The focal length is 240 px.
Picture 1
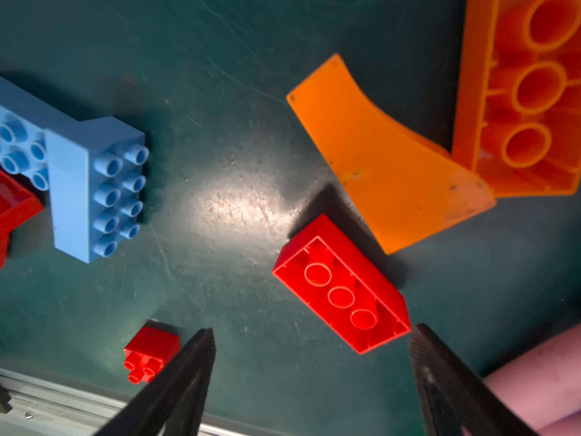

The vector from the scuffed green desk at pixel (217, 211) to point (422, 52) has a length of 4.6 inches.
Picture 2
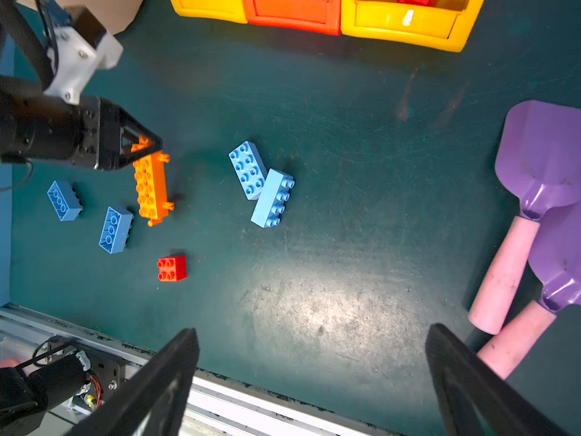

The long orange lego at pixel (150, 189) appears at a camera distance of 13.7 inches.
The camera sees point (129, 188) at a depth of 16.5 inches.
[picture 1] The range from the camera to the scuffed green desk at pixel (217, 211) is 5.5 inches.
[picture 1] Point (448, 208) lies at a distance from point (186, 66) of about 4.7 inches.
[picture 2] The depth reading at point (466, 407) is 3.1 inches.
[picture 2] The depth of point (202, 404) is 14.8 inches.
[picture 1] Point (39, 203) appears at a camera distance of 6.5 inches.
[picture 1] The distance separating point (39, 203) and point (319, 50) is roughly 7.6 inches.
